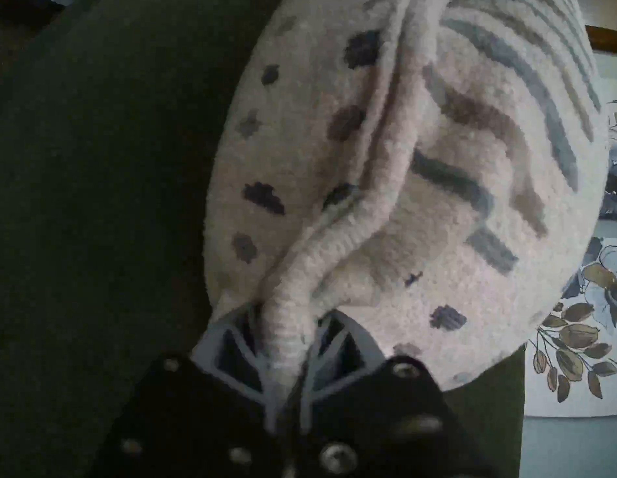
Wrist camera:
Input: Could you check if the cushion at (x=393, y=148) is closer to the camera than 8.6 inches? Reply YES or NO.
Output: YES.
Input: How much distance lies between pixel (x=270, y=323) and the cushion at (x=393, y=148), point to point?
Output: Approximately 2.4 inches.
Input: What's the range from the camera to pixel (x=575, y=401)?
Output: Approximately 33.1 inches.
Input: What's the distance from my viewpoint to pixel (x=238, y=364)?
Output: Approximately 3.3 inches.
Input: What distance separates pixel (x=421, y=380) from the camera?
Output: Approximately 3.0 inches.
